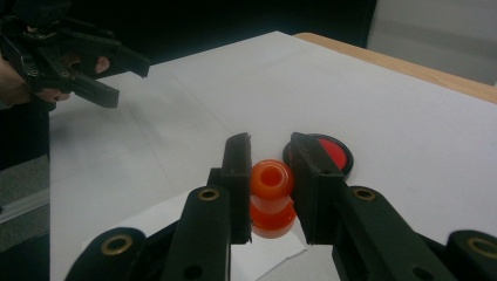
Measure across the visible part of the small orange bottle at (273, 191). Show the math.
Physical size ~ 3.0 cm
Edges: (273, 159), (273, 237)
Size in the image = 237 - 159 = 78 px
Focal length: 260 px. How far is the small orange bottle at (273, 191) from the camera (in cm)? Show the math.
Depth = focal length * physical size / size in the image = 260 * 3.0 / 78 = 10.0 cm
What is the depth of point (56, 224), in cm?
22.8
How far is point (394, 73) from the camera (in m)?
0.41
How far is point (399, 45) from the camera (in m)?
1.50
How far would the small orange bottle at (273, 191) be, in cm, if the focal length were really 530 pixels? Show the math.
Depth = focal length * physical size / size in the image = 530 * 3.0 / 78 = 20.4 cm
